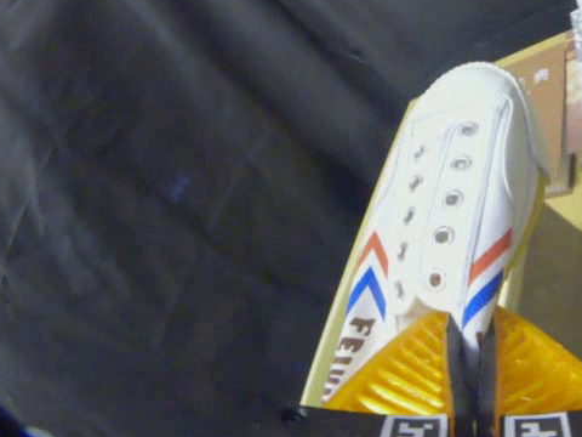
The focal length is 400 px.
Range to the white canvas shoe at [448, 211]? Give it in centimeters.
13.7 cm.
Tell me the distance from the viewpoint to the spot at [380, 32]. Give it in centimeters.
84.8 cm.
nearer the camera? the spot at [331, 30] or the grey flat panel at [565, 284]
The grey flat panel at [565, 284].
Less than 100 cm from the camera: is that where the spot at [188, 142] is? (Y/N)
Y.
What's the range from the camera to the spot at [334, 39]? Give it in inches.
35.4 in.
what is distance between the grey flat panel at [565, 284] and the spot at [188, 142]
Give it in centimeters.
75.4 cm.
